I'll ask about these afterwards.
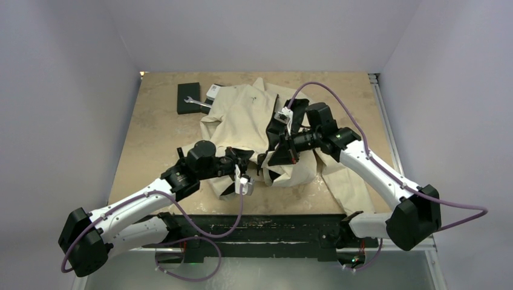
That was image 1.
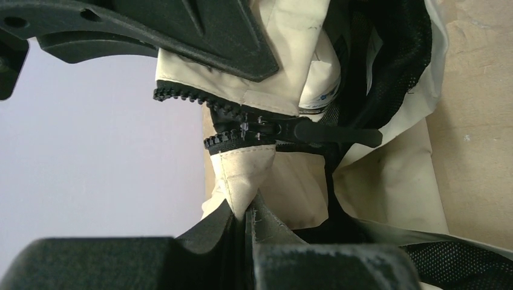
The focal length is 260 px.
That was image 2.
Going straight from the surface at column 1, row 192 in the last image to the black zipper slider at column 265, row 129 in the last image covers 25.6 inches.
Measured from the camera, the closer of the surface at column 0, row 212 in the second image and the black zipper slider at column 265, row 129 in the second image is the black zipper slider at column 265, row 129 in the second image.
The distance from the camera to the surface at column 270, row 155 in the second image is 4.4 inches.
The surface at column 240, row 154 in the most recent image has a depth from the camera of 4.2 inches.
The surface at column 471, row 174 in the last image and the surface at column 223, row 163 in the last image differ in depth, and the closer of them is the surface at column 223, row 163 in the last image.
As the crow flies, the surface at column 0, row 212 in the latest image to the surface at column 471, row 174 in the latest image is 29.2 inches.
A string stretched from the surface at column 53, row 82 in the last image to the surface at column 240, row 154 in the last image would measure 27.5 inches.
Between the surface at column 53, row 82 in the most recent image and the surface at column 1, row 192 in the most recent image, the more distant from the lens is the surface at column 53, row 82 in the most recent image.
